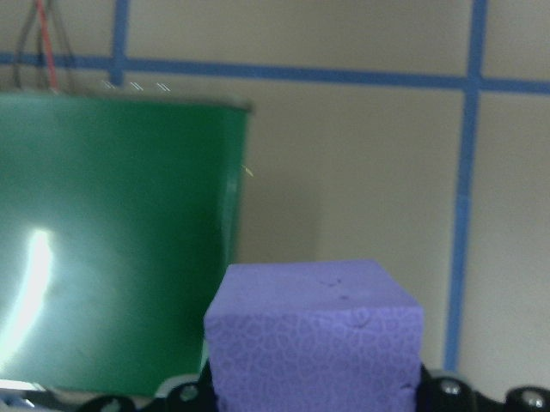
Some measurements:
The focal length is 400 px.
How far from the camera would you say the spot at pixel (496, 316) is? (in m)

approx. 0.270 metres

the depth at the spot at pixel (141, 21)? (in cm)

approx. 26.1 centimetres

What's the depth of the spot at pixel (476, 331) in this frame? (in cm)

approx. 27.0 centimetres

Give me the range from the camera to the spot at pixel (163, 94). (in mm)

approx. 262 millimetres

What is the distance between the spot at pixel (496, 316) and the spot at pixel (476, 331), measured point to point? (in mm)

approx. 17 millimetres

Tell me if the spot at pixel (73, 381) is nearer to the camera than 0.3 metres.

yes

